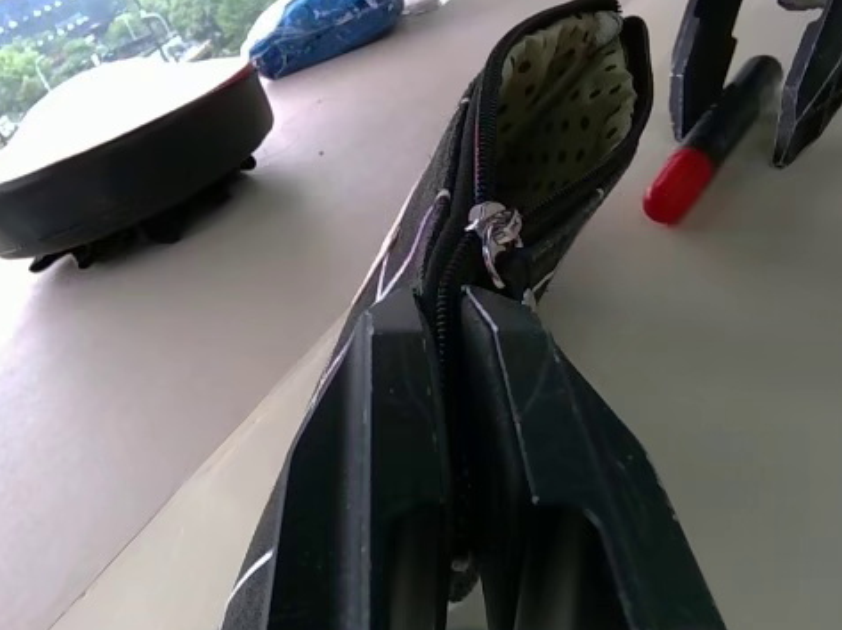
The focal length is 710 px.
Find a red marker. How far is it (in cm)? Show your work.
Position in the image: (721, 129)
Opposite edges: (695, 125), (731, 152)
Span in the image = √((731 − 695)² + (152 − 125)²) = 45 px
Actual span ≈ 1.6 cm
Depth = focal length × actual span ÷ span in the image = 710 × 1.6 ÷ 45 = 25.2 cm
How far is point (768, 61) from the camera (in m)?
0.29
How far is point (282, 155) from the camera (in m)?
0.46
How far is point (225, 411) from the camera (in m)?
0.25
